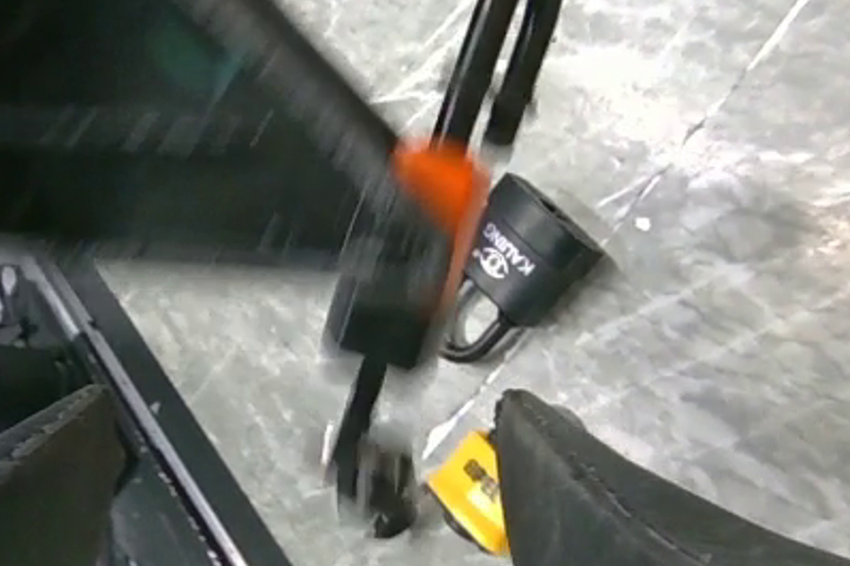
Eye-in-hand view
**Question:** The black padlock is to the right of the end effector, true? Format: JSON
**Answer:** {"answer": true}

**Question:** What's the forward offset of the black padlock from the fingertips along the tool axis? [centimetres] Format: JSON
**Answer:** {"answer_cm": 17.3}

